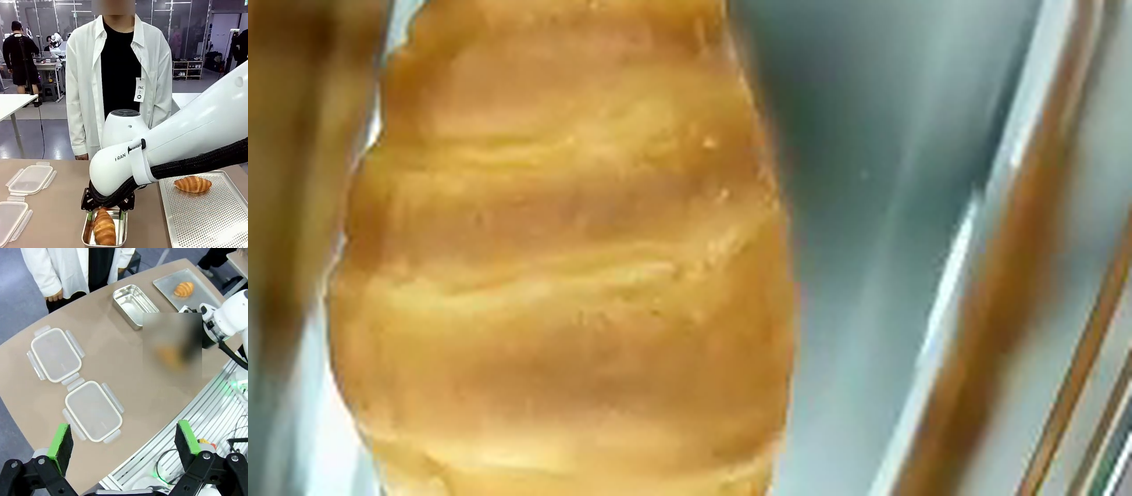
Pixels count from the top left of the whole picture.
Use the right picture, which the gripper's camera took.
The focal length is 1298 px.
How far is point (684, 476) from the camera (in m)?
0.177
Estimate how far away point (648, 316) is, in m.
0.170
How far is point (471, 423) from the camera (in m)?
0.173
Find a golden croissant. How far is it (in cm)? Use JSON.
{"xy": [566, 248], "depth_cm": 16.9}
